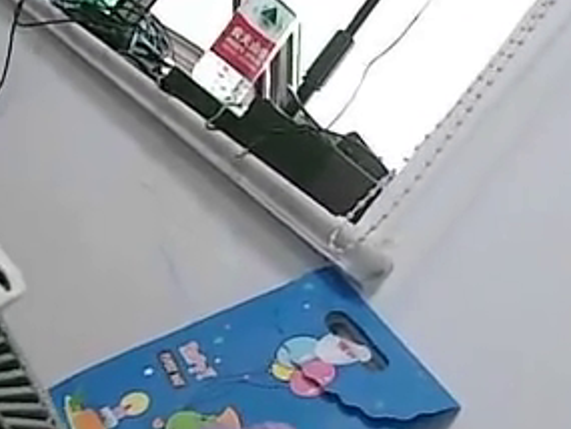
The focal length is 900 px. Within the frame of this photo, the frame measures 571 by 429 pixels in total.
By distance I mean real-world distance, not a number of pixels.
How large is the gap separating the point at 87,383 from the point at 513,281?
32.4 centimetres

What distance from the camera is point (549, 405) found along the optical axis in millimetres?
579

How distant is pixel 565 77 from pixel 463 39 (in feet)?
1.064

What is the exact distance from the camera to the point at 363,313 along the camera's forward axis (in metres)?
0.697

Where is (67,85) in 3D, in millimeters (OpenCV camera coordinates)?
(-270, -158, 1172)

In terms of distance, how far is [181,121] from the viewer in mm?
946

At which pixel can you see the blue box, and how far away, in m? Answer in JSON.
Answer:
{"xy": [269, 381], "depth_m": 0.651}

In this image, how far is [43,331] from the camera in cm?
94.8

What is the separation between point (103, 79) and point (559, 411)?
29.11 inches

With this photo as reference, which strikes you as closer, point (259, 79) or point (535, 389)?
point (535, 389)

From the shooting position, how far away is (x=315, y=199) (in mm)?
798

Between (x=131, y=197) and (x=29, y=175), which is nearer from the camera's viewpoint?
(x=131, y=197)

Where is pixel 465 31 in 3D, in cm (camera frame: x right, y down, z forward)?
(20.3, -20.5, 102.9)

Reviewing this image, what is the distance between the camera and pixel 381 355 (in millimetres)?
659

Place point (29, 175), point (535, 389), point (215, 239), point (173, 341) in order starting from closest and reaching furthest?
point (535, 389), point (173, 341), point (215, 239), point (29, 175)

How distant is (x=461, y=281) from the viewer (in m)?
0.672

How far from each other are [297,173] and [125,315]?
22.0 cm

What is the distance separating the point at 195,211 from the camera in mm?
899
